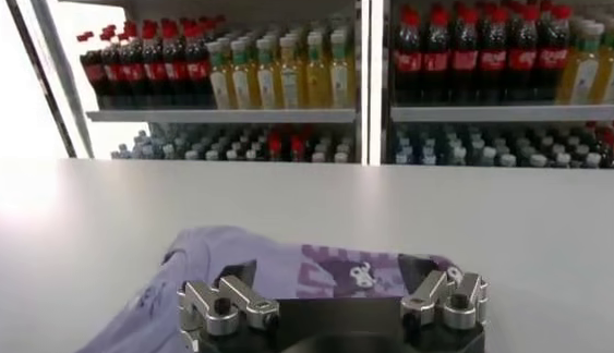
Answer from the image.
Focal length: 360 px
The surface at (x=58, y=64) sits 191.3 cm from the camera.
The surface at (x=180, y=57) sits 109.0 cm from the camera.
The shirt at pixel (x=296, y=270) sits 33.0 cm from the camera.
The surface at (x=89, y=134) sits 207.7 cm from the camera.
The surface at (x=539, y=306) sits 27.9 cm from the camera.
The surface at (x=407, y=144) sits 118.2 cm from the camera.
